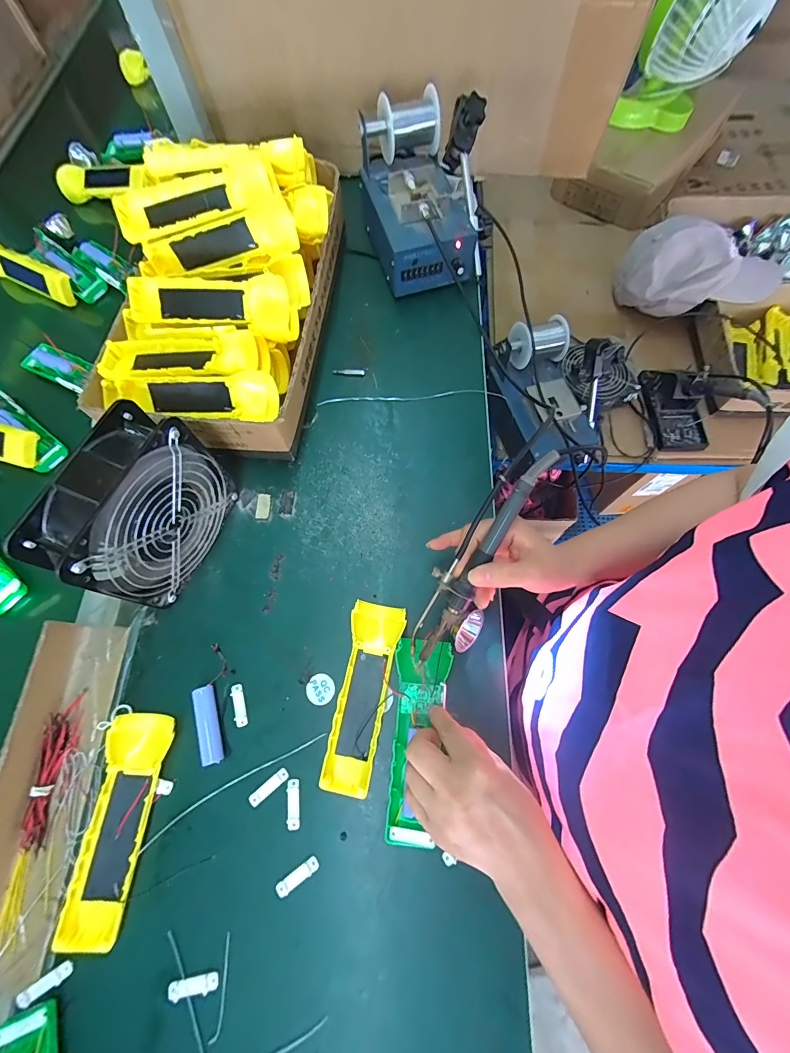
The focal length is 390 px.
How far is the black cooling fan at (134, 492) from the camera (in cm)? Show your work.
Edges: (185, 424), (72, 586)
Real span ≈ 18.3 cm
Span in the image = √((185 − 72)² + (586 − 424)²) = 198 px
Depth = focal length × real span ÷ span in the image = 390 × 18.3 ÷ 198 = 36.0 cm
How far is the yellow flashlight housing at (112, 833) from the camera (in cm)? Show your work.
Edges: (145, 712), (83, 955)
Real span ≈ 21.0 cm
Span in the image = √((145 − 83)² + (955 − 712)²) = 251 px
Depth = focal length × real span ÷ span in the image = 390 × 21.0 ÷ 251 = 32.6 cm
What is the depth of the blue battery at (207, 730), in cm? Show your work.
Edges: (202, 687), (213, 764)
Real span ≈ 7.2 cm
Span in the image = √((213 − 202)² + (764 − 687)²) = 78 px
Depth = focal length × real span ÷ span in the image = 390 × 7.2 ÷ 78 = 36.0 cm
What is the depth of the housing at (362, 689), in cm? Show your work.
Edges: (382, 605), (342, 796)
Real span ≈ 18.3 cm
Span in the image = √((382 − 342)² + (796 − 605)²) = 195 px
Depth = focal length × real span ÷ span in the image = 390 × 18.3 ÷ 195 = 36.6 cm
